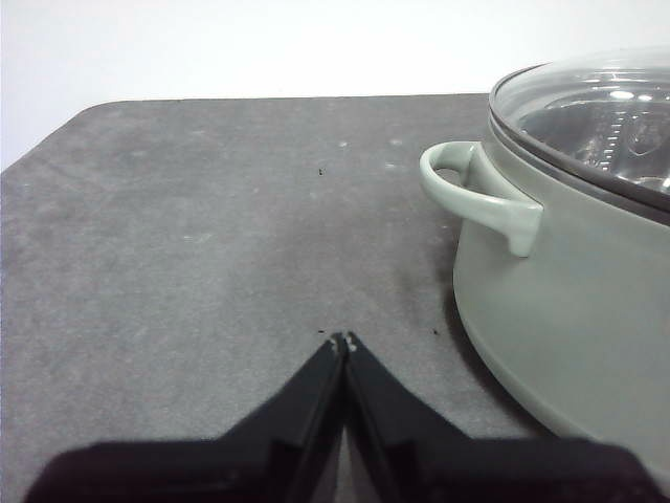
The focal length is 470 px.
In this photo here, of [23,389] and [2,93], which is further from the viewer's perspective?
[2,93]

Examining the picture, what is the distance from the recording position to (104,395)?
0.27 meters

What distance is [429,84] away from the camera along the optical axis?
0.74 metres

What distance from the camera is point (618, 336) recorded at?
178 millimetres

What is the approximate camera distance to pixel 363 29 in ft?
2.29

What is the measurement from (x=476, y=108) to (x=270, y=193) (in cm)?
36.6

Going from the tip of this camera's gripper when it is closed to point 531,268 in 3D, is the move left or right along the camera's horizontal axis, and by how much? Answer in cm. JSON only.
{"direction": "right", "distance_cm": 8.0}

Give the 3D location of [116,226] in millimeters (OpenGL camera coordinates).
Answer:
(-197, 22, -416)

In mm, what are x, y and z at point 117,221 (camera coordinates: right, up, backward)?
(-200, 27, -425)

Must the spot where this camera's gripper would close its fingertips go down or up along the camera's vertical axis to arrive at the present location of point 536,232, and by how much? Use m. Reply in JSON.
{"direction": "up", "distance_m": 0.035}

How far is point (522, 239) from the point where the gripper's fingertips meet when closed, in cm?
10.4

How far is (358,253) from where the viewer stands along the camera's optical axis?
381mm

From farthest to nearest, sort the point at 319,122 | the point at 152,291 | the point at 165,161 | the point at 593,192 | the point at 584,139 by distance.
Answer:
the point at 319,122 → the point at 165,161 → the point at 152,291 → the point at 584,139 → the point at 593,192

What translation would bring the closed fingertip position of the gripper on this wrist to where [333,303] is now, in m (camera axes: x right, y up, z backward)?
(-0.007, -0.009, -0.196)

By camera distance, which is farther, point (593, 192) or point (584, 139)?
point (584, 139)

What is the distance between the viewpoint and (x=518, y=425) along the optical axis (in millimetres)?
248

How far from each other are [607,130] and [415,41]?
18.37 inches

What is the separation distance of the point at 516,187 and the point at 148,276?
27.2 centimetres

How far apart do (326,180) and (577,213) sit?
336mm

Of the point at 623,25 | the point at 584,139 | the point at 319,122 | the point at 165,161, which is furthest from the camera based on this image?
the point at 623,25

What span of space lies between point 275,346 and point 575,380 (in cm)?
16.9

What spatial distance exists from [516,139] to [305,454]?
17.2cm

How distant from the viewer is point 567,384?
20.3cm

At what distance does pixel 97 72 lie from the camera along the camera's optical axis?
2.332ft

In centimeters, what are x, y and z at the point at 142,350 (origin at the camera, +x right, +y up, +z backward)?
(-12.3, -6.0, -29.3)

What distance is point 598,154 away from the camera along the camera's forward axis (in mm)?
315

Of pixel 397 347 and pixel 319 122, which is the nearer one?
pixel 397 347
